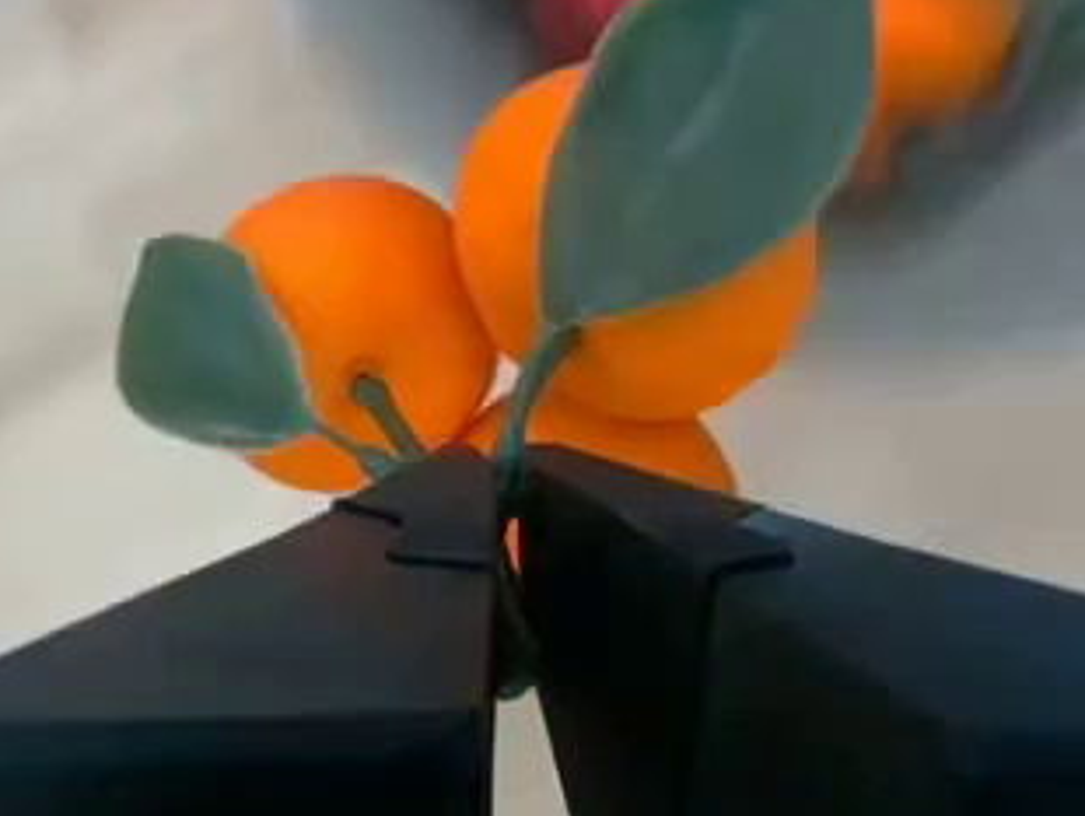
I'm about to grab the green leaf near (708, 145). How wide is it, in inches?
1.1 in.
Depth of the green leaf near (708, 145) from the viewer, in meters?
0.107 m.
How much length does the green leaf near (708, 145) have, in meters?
0.038 m.
